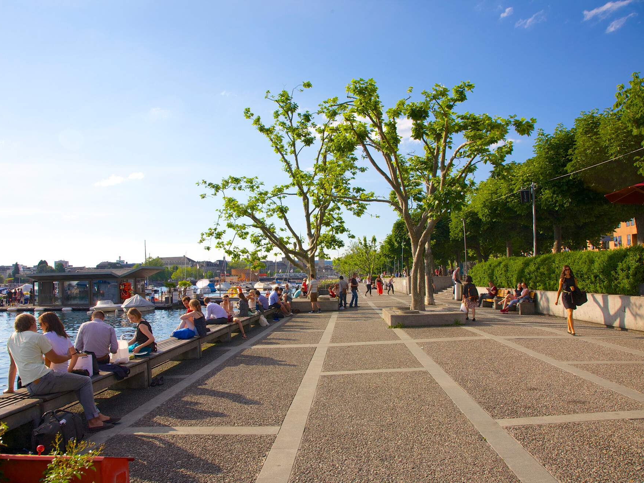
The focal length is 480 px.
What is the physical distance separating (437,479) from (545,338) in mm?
8362

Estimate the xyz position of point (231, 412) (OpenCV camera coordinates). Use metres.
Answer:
(-1.13, 2.14, 6.05)

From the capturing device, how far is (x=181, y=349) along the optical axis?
942 cm

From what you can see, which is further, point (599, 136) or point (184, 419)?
point (599, 136)

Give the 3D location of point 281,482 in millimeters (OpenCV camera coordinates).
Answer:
(-334, 1966, 3948)

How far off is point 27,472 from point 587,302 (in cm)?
1493

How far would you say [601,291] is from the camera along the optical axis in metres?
13.9

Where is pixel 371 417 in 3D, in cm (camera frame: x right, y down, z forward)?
(57, 203, 559)

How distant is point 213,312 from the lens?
44.4 feet

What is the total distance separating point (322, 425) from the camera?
5.35m

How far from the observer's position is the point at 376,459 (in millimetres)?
4364

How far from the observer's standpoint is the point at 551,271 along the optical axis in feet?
55.9

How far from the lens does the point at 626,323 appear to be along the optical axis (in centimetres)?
1258

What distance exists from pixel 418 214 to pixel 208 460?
64.5 feet

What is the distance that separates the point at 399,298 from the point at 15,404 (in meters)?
29.9

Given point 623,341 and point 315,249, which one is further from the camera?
point 315,249

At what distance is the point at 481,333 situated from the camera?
12229 mm

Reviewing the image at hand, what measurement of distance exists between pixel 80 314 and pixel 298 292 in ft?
76.2

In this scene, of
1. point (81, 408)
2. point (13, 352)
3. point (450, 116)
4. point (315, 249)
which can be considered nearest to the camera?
point (13, 352)

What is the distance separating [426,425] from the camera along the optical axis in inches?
208

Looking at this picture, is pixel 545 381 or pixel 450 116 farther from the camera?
pixel 450 116

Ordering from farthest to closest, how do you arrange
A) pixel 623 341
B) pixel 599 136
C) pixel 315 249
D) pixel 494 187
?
1. pixel 494 187
2. pixel 315 249
3. pixel 599 136
4. pixel 623 341

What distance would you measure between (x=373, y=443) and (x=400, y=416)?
90 centimetres
